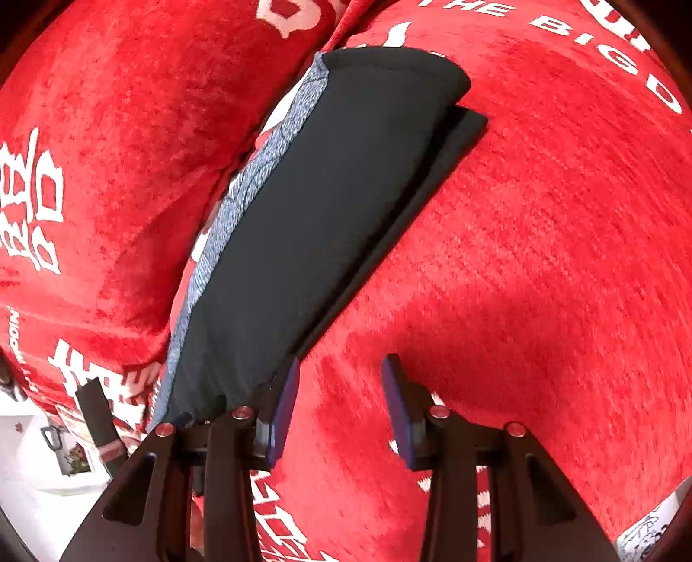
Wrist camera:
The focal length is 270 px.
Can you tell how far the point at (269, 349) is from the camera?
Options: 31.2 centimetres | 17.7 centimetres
17.7 centimetres
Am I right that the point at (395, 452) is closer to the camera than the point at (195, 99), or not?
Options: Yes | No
Yes
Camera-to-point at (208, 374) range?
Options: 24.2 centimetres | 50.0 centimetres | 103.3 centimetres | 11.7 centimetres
24.2 centimetres
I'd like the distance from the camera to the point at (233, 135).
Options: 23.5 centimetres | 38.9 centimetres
23.5 centimetres
